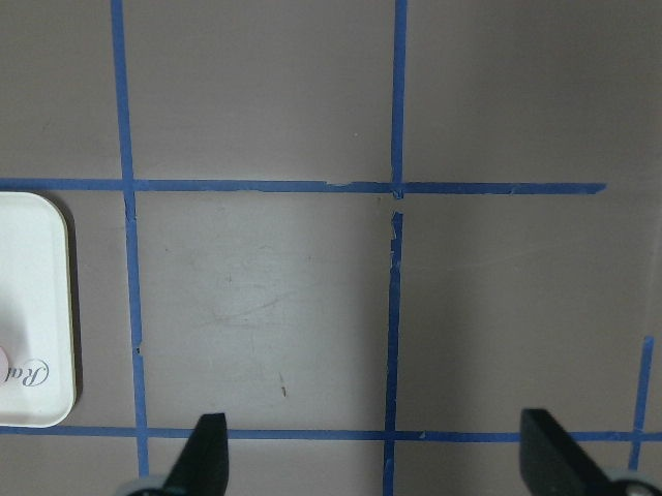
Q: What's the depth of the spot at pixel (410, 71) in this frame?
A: 414 mm.
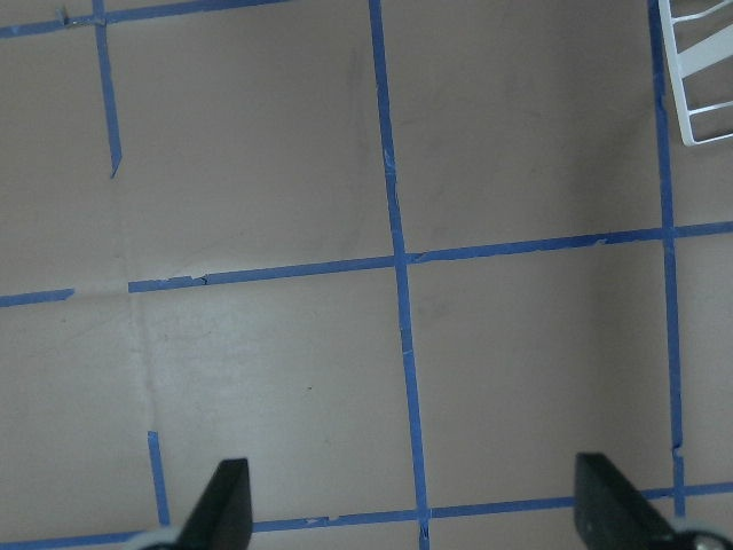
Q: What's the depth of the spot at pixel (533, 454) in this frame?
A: 494 mm.
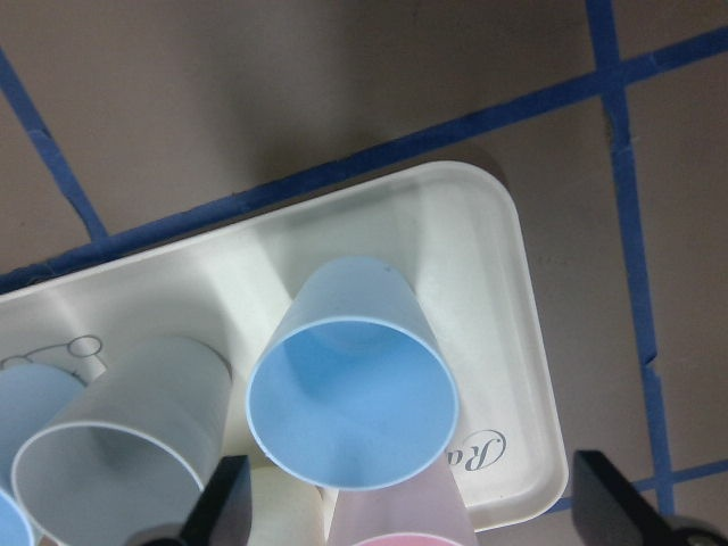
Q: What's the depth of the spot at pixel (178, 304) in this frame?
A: 263 mm.
